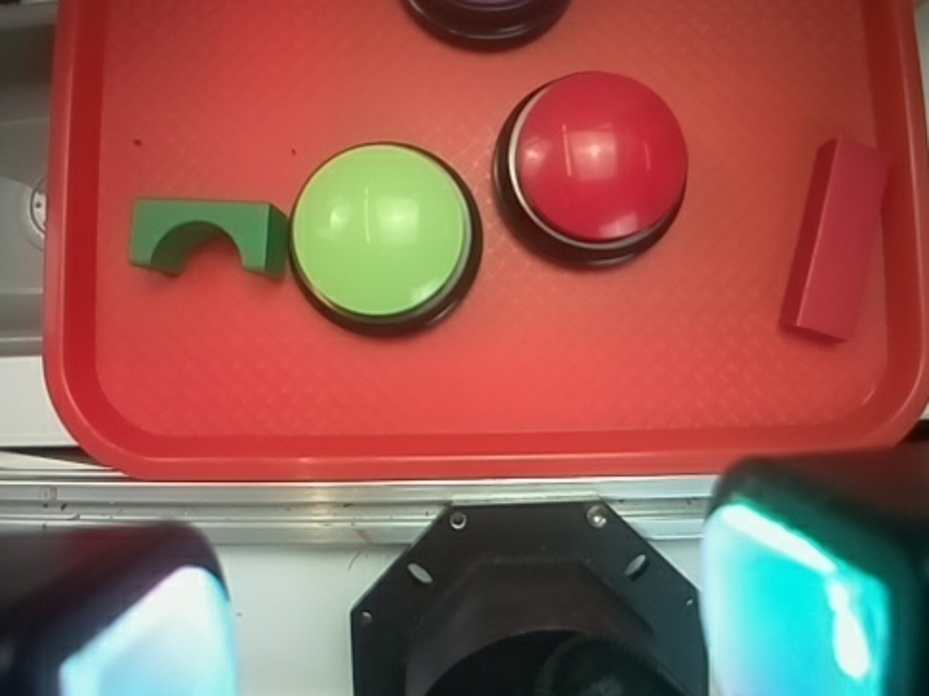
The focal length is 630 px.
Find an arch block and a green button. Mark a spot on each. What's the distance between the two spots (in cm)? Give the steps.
Arch block: at (206, 237), depth ~ 28.4 cm
Green button: at (386, 233), depth ~ 26.0 cm
Offset in the image plane ~ 8.6 cm
Depth offset = 28.4 - 26.0 = 2.4 cm
Total distance = sqrt(offset in the image plane**2 + depth offset**2) = sqrt(8.6**2 + 2.4**2) = 8.9 cm
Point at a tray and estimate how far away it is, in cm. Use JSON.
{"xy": [466, 433], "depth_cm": 29.0}
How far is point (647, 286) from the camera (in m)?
0.295
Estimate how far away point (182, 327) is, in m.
0.289
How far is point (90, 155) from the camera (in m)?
0.287
